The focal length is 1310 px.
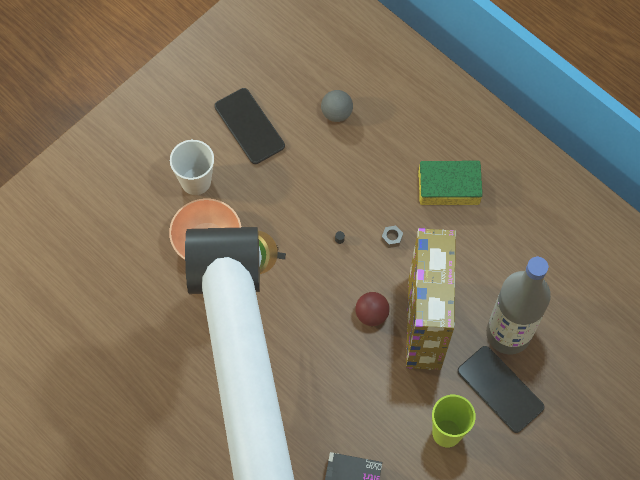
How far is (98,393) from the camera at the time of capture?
213.7 centimetres

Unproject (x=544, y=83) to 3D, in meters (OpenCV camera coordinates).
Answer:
(0.399, -0.278, 2.328)

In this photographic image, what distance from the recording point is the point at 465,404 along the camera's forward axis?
203.6cm

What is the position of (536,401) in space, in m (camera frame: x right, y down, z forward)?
(0.352, 0.262, 2.129)

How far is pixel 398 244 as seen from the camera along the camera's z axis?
7.325ft

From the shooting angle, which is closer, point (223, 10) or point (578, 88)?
point (578, 88)

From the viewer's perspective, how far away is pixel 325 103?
7.527 feet

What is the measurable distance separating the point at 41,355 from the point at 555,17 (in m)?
1.636

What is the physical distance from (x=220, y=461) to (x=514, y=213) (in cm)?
66.0

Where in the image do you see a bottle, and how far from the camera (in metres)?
(519,308), 1.987 metres

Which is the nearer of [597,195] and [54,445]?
[54,445]

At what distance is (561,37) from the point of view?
3174 mm

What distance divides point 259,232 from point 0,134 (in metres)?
1.267

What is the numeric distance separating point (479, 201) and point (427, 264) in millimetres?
300

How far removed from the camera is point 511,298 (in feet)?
6.521

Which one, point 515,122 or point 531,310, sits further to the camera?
point 515,122

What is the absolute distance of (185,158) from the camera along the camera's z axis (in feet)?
7.400

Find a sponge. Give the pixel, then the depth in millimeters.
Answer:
[450, 183], 2247 millimeters

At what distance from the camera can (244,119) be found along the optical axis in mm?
2324
